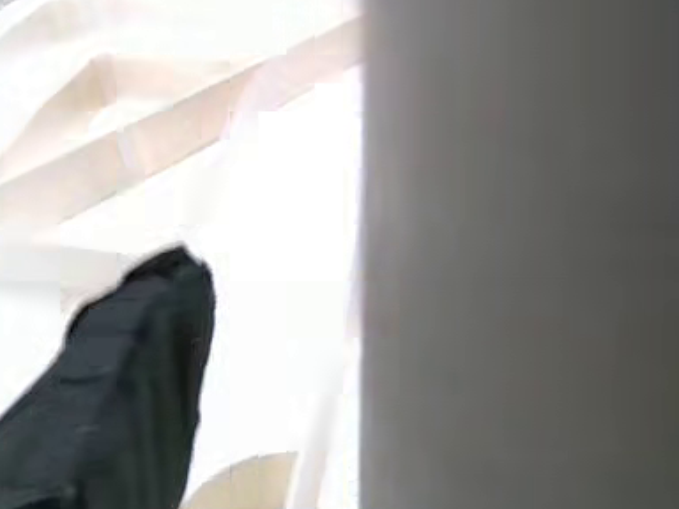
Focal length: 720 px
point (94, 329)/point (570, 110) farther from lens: point (94, 329)
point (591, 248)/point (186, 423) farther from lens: point (186, 423)
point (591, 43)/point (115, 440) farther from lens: point (115, 440)
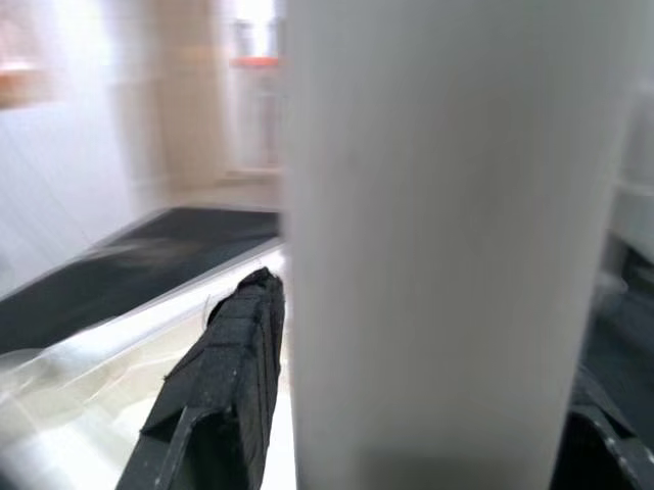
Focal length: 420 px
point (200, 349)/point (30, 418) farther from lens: point (30, 418)
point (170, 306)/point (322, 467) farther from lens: point (170, 306)
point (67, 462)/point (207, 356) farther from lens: point (67, 462)
